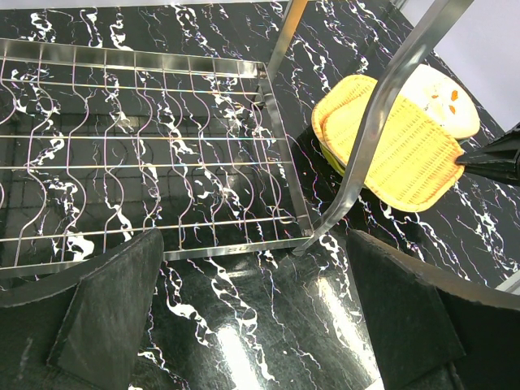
What's the along-axis gap between the gripper tips and the dish rack located at (123, 142)?
A: 163 mm
B: 413 mm
C: 260 mm
C

Is it a move to the right to line the TCP up with the dish rack located at (123, 142)?
A: No
B: Yes
A

